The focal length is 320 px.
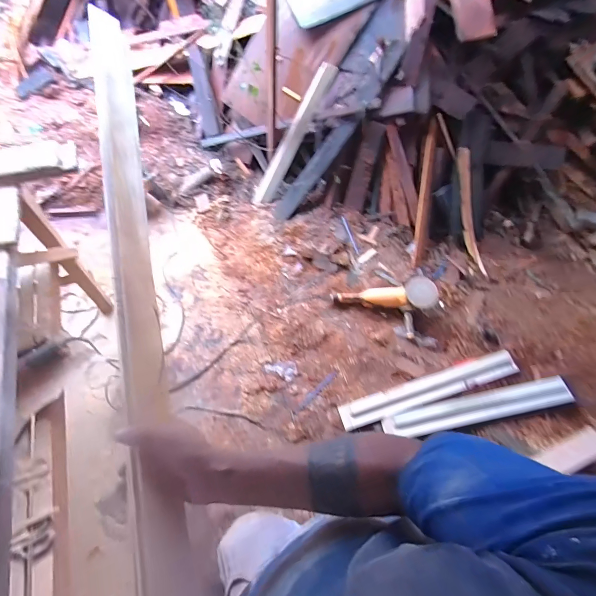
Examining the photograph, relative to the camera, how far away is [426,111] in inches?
73.25

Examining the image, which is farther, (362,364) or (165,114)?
(165,114)

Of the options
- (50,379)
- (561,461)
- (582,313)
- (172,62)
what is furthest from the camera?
(172,62)

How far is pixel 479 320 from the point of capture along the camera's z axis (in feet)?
5.321

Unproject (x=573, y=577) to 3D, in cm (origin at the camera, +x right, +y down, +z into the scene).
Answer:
(13.6, 13.8, 15.7)

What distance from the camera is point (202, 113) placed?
2.205m

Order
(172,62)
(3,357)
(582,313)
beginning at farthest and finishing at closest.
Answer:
(172,62), (582,313), (3,357)

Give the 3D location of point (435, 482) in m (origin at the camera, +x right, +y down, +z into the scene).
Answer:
(0.122, 0.163, 0.281)

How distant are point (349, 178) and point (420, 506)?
74.06 inches

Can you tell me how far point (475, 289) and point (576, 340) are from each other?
1.827 ft

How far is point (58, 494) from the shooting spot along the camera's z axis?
2.718 ft

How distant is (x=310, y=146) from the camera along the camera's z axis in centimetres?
192.3

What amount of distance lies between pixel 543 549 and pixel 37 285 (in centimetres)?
144.7

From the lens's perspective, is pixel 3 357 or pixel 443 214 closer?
pixel 3 357

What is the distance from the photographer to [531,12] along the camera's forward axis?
172.9 centimetres

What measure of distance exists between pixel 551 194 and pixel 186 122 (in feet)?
8.291

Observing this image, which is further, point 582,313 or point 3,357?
point 582,313

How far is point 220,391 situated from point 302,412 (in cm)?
37.9

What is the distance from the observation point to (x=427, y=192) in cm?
182.6

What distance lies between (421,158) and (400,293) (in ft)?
2.888

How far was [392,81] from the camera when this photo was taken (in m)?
1.832

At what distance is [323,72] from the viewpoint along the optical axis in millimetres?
1828

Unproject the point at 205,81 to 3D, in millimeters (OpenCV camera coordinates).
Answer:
(-605, -1419, 2096)
